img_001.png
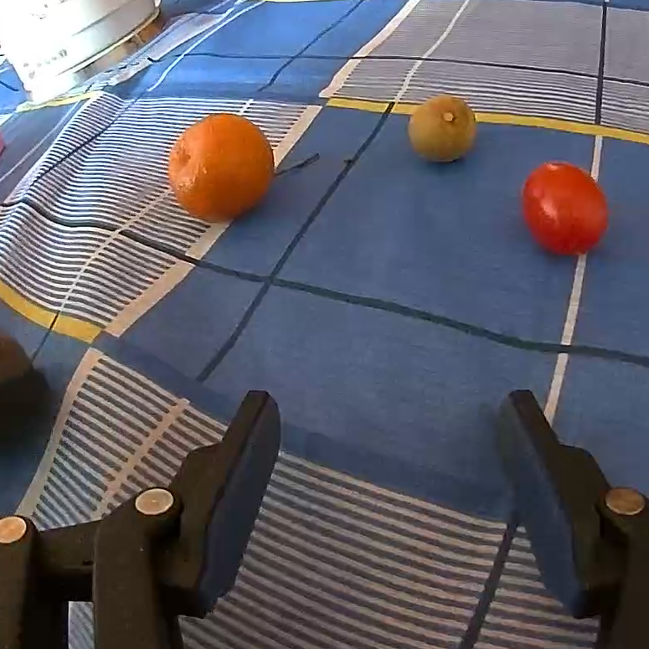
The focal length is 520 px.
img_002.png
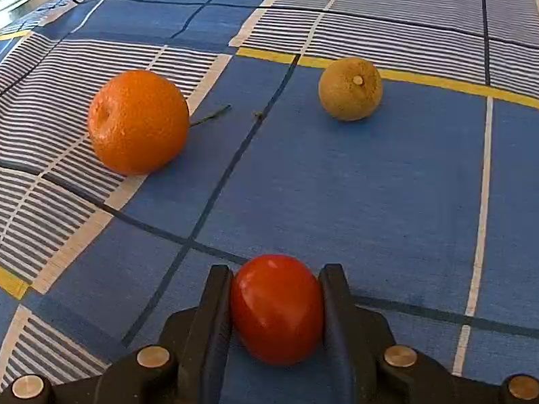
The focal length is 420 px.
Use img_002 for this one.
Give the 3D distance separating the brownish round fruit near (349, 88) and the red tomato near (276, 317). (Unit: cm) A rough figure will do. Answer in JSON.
{"answer_cm": 9}
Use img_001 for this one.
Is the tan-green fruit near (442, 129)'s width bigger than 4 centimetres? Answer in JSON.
{"answer": false}
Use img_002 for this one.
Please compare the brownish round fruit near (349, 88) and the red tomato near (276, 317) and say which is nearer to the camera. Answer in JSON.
{"answer": "red tomato"}
